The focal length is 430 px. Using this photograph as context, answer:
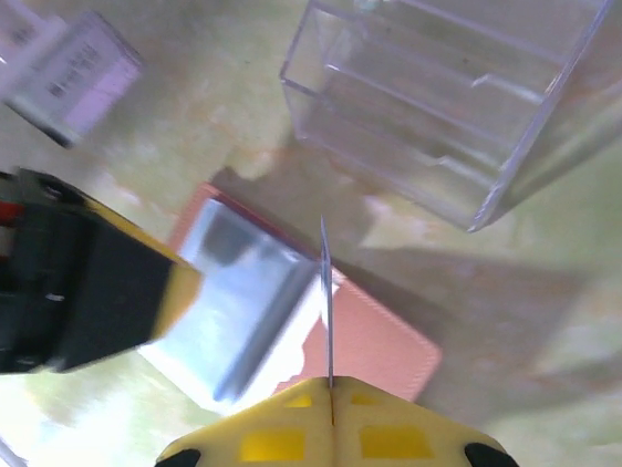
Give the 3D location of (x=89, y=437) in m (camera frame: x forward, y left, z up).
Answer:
(0.274, 0.140, -0.129)

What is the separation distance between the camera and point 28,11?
13.6cm

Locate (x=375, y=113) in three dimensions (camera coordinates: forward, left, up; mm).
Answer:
(217, -33, 61)

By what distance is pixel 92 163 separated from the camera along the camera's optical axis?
27.8 centimetres

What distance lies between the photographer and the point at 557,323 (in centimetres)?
18.8

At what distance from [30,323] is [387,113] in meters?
0.175

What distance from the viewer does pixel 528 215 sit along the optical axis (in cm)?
19.3

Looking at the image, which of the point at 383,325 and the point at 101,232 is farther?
the point at 383,325

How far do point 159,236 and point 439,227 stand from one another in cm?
16.1

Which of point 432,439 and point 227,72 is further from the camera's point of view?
point 227,72

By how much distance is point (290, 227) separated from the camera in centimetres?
23.2

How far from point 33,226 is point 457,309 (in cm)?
17.4

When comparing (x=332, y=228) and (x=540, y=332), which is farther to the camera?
(x=332, y=228)

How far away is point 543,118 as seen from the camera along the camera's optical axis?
19.2cm

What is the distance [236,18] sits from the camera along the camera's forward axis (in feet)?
0.807

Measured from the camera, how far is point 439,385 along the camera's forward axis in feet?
0.670

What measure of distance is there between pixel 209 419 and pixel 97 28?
20.2 cm
